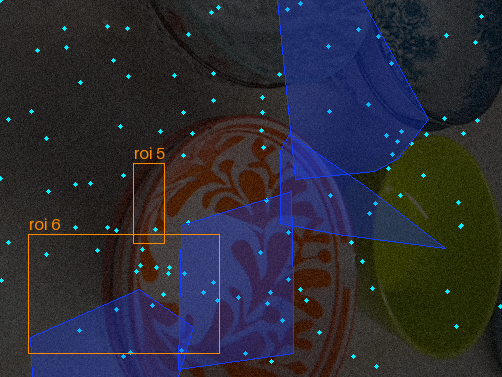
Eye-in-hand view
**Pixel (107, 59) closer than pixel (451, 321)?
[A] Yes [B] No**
[A]

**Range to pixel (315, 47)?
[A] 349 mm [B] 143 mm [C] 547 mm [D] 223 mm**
[D]

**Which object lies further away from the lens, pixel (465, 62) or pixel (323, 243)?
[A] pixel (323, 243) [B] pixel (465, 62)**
[B]

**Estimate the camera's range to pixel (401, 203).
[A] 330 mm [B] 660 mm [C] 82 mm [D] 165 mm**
[A]

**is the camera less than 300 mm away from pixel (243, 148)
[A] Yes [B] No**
[A]

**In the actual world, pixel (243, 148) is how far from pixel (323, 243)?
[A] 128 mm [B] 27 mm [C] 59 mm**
[C]

